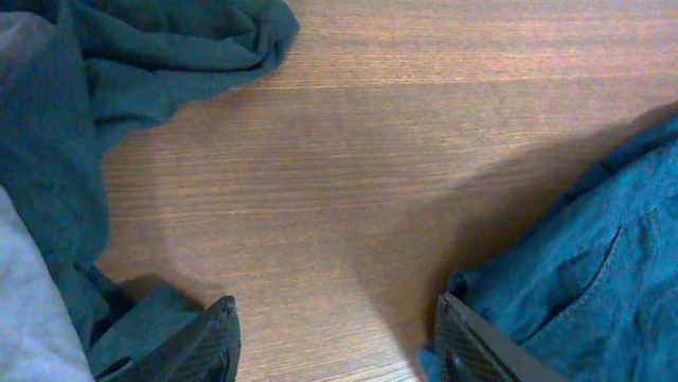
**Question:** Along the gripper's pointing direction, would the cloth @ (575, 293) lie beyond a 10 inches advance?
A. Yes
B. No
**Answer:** B

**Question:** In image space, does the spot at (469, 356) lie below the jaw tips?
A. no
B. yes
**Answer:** B

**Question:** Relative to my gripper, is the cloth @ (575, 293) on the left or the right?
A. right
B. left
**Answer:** A

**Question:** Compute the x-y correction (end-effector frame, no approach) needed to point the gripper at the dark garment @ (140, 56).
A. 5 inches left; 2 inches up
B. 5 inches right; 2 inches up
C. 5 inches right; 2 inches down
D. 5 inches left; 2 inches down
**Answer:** A

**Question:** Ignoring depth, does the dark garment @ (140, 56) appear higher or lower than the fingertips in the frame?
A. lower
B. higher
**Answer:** B

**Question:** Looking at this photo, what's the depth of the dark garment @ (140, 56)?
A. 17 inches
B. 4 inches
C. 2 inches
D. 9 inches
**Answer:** D

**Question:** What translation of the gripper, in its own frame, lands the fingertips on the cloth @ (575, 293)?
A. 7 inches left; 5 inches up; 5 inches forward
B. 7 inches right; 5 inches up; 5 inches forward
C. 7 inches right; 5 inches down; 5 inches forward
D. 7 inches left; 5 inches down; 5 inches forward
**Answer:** C

